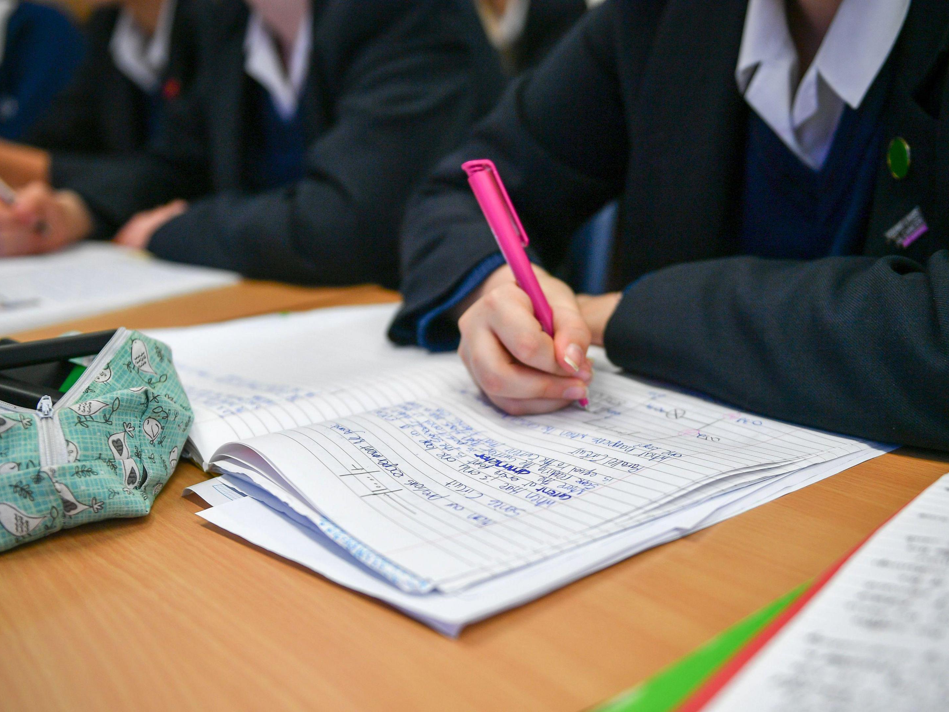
Q1. How far off is the open exercise book at column 458, row 464 from whoever took this picture, in millimetres?
A1. Approximately 454 millimeters.

